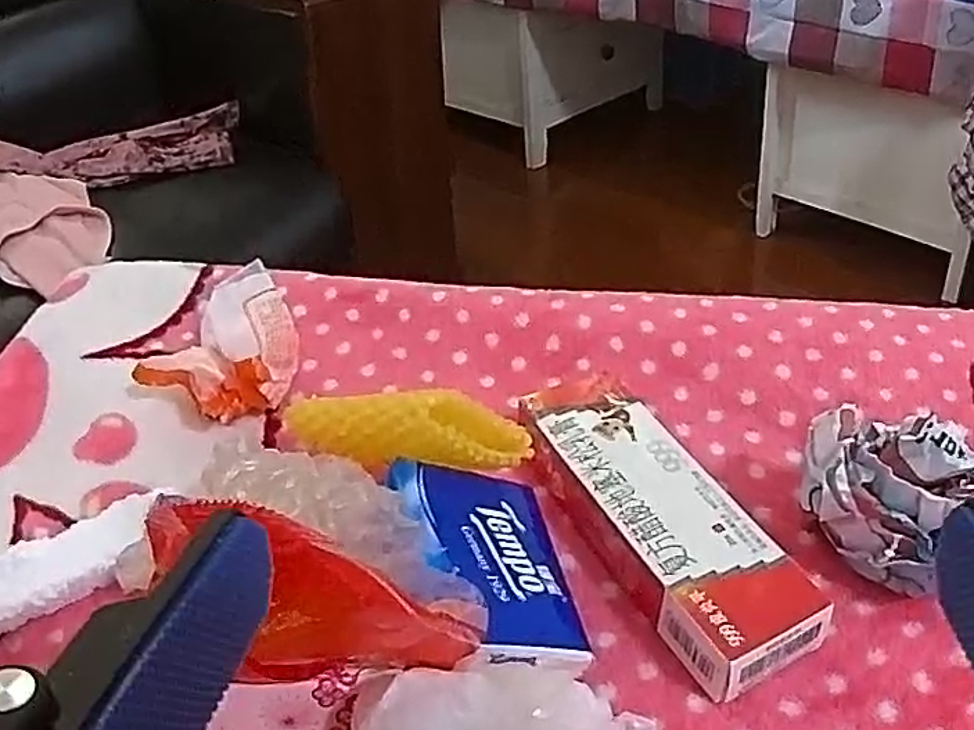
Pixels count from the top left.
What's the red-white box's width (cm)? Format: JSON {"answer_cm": 4.7}
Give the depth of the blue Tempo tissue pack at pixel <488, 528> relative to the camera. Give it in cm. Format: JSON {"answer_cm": 25.9}
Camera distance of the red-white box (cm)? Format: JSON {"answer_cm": 26.4}
